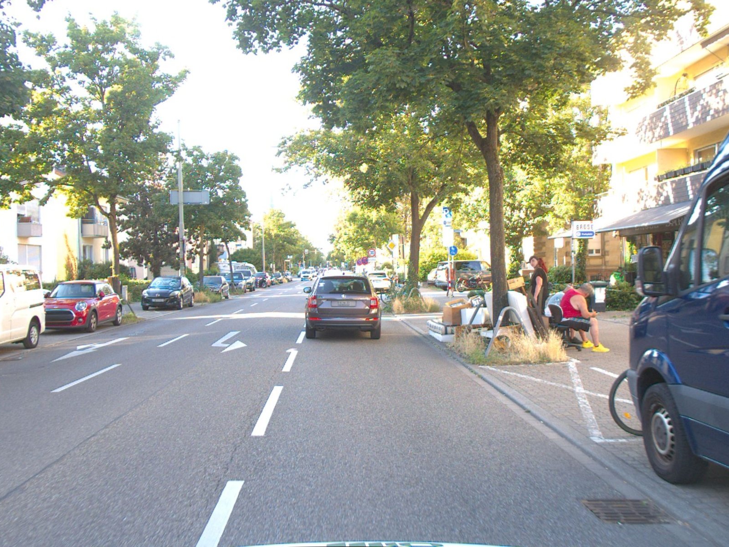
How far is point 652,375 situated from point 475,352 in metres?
7.04

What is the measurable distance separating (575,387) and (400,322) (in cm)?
1280

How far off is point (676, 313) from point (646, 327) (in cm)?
56

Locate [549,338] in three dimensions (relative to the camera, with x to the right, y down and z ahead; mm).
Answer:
(3124, 1041, 12502)

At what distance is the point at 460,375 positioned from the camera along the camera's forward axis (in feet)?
36.3

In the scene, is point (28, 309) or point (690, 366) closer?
point (690, 366)

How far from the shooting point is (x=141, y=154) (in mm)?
24750

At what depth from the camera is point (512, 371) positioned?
11320 mm

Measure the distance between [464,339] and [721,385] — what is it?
956 cm

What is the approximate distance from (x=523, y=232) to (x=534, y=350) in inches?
1347

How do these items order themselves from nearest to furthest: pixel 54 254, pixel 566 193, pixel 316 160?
pixel 316 160 < pixel 566 193 < pixel 54 254

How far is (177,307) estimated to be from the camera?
33036 mm

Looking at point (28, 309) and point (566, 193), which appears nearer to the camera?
point (28, 309)

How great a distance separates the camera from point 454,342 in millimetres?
14965

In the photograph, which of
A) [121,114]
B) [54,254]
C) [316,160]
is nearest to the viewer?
[121,114]

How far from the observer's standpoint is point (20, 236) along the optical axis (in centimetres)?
4249

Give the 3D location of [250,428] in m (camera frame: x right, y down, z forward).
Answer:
(-1.11, 1.45, 7.19)

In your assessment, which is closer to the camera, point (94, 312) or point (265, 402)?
point (265, 402)

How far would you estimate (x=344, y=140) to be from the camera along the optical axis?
23.5 m

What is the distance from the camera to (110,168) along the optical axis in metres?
23.1

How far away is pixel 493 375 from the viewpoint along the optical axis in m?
10.9

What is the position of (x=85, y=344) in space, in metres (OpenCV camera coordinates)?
(-6.66, 1.61, 17.42)

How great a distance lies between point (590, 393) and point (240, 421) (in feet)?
14.3
